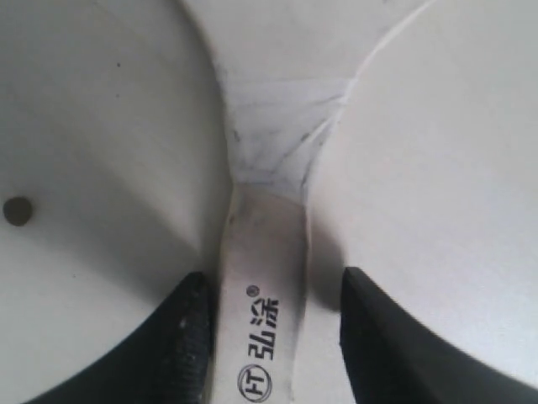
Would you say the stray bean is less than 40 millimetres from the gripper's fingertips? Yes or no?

No

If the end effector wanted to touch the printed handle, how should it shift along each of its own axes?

Head 2 millimetres left, 9 millimetres up and 5 millimetres back.

